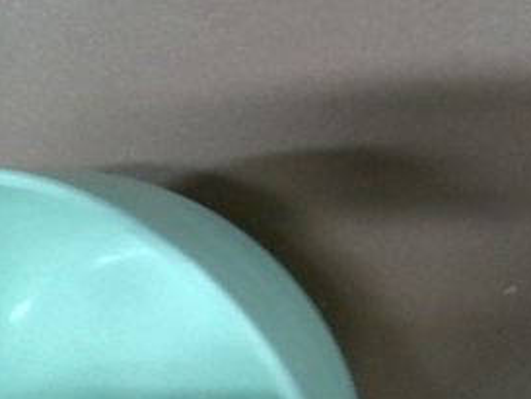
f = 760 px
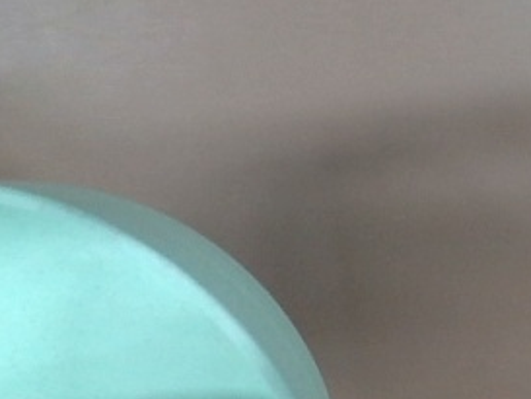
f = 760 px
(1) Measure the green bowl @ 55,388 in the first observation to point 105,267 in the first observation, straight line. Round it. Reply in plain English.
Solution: 4 centimeters
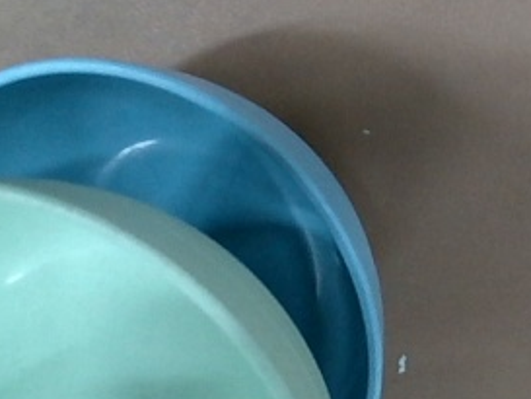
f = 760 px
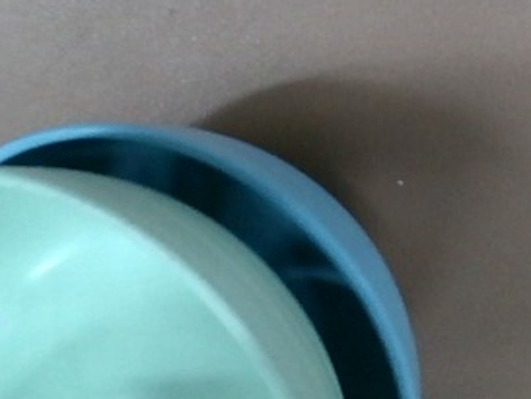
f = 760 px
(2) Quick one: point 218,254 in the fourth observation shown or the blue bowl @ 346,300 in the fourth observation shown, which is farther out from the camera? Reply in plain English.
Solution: The blue bowl @ 346,300 in the fourth observation shown, by depth.
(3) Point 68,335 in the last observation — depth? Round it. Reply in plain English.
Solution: I'd say 19 centimeters.
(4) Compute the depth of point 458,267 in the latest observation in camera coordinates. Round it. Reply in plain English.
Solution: 20 centimeters from the camera.
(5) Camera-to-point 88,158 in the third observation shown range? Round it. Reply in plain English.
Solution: About 20 centimeters from the camera.
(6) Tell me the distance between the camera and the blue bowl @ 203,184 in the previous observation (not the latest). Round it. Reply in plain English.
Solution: Looks like 20 centimeters.
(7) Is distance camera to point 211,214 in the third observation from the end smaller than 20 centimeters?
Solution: no
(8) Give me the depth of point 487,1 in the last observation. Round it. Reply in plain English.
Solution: 17 centimeters from the camera.
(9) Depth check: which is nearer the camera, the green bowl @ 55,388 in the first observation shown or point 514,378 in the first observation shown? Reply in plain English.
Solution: Closer: point 514,378 in the first observation shown
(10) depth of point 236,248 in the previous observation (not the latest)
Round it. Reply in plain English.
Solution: Approximately 20 centimeters.
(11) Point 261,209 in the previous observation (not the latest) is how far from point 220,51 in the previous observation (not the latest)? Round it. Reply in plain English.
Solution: approx 5 centimeters
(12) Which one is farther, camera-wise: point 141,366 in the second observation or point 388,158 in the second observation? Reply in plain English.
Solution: Point 388,158 in the second observation, I'd say.
